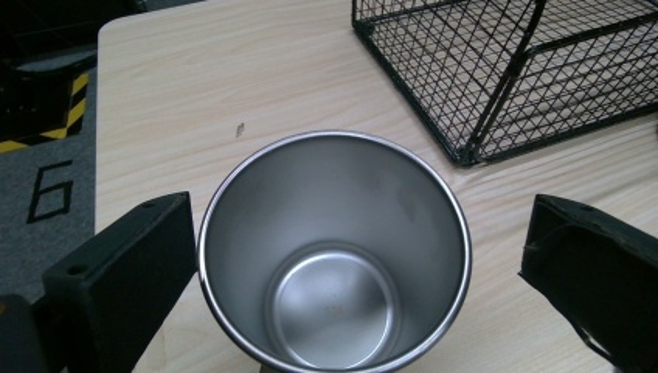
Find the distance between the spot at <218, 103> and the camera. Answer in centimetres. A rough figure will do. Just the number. 29
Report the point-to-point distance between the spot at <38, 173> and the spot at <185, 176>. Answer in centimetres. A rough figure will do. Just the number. 112
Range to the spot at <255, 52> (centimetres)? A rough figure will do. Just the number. 33
